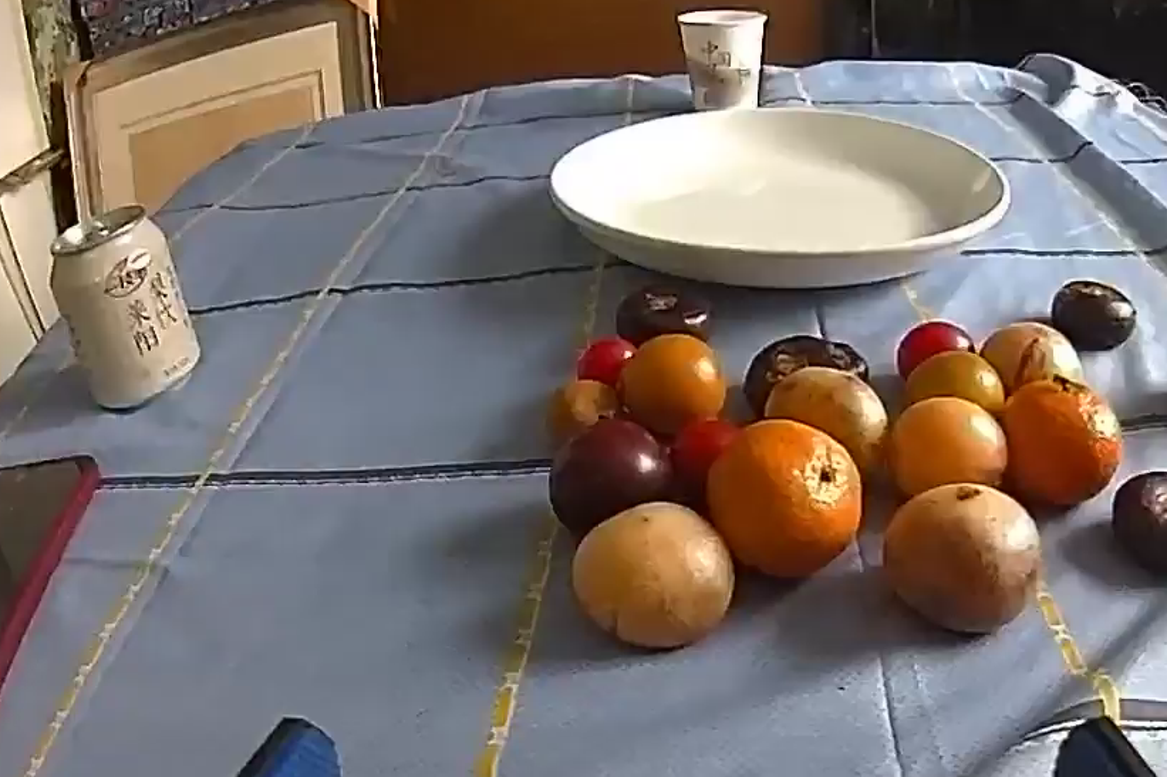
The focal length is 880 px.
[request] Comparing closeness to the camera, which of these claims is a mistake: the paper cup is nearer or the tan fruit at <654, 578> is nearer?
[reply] The paper cup is nearer
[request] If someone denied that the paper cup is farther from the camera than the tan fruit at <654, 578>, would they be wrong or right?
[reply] Wrong
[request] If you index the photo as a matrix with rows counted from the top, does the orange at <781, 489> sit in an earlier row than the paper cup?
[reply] No
